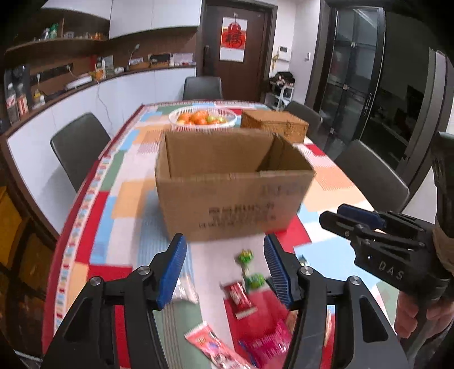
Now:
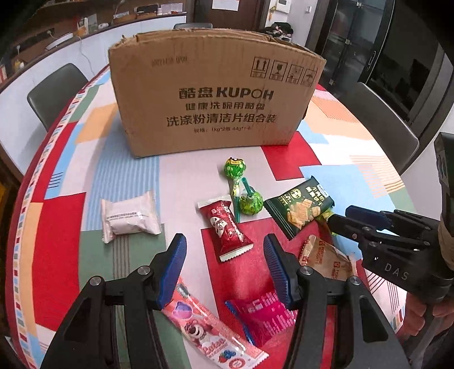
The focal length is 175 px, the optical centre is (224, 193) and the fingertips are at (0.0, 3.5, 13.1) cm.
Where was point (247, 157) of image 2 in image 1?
[255, 244]
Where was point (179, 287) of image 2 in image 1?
[210, 334]
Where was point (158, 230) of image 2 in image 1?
[195, 299]
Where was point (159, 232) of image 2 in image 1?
[196, 301]
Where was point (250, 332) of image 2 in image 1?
[254, 359]
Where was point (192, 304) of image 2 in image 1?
[218, 343]
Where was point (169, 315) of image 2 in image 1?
[203, 349]
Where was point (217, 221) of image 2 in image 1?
[234, 294]
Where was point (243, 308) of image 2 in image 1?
[250, 346]
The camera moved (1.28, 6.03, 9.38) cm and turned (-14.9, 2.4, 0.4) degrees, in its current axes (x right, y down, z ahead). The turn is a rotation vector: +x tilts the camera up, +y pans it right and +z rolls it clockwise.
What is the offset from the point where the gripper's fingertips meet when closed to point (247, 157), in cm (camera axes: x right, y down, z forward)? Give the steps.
In image 1: (255, 244)
Lens distortion: too large to triangulate
Depth by eye ≈ 23.2 cm
Right of the camera = (x - centre x) * depth / focal length = (247 - 224) * 23.2 / 175 = 3.0 cm
Down from the camera = (y - centre y) * depth / focal length = (157 - 193) * 23.2 / 175 = -4.8 cm
Offset = (right, down, depth) - fingertips = (3.0, -4.8, 23.2) - (0.0, 3.5, 13.1) = (3.0, -8.3, 10.1) cm
Between the fingers? no
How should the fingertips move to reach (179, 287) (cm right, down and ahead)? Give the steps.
In image 1: (210, 334)
Lens distortion: too large to triangulate
Depth by eye ≈ 13.1 cm
Right of the camera ≈ -3.9 cm
Down from the camera ≈ 8.1 cm
Offset = (right, down, depth) - fingertips = (-3.9, 8.1, 13.1) - (0.0, 3.5, 13.1) = (-3.9, 4.6, 0.0) cm
Between the fingers? no
